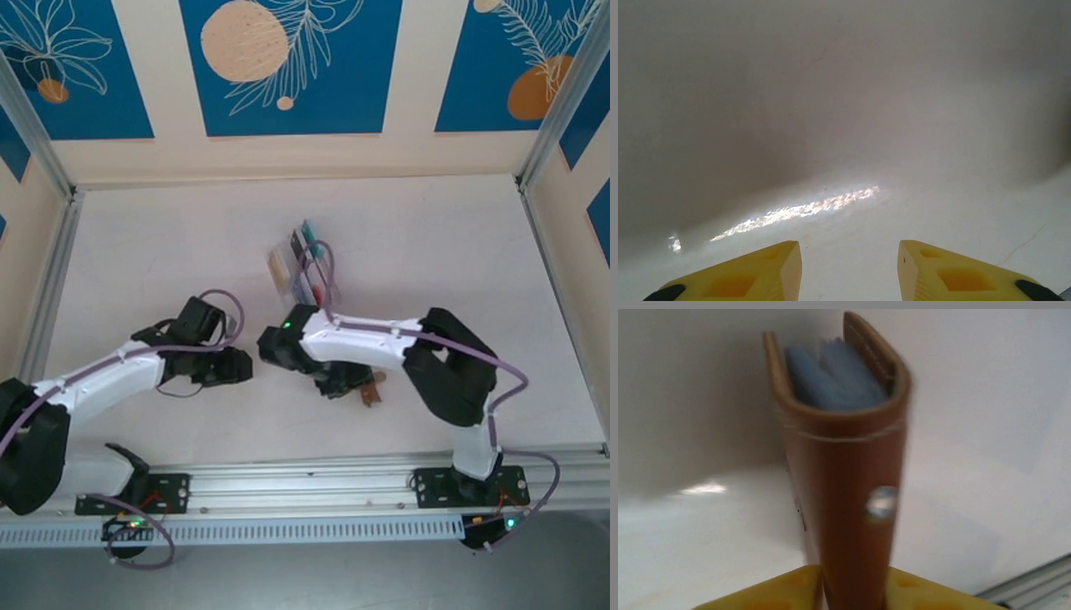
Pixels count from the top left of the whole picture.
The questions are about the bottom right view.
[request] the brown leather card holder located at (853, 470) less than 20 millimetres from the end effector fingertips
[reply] No.
